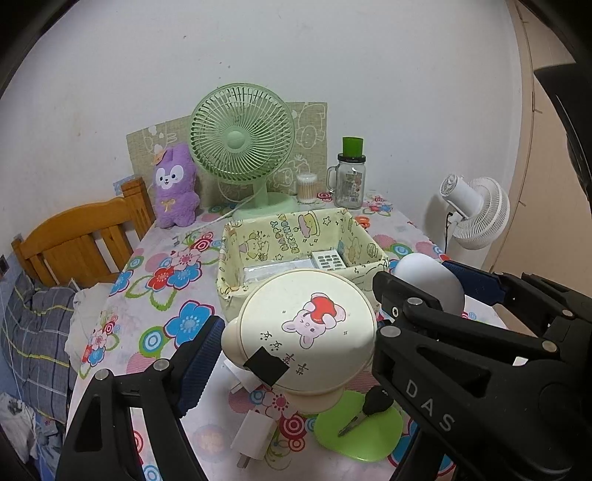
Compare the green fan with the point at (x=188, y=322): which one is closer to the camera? The point at (x=188, y=322)
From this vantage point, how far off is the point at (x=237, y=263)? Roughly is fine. 13 inches
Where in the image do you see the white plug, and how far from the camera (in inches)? (x=254, y=433), 6 inches
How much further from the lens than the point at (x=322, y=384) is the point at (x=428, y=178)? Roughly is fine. 25 inches
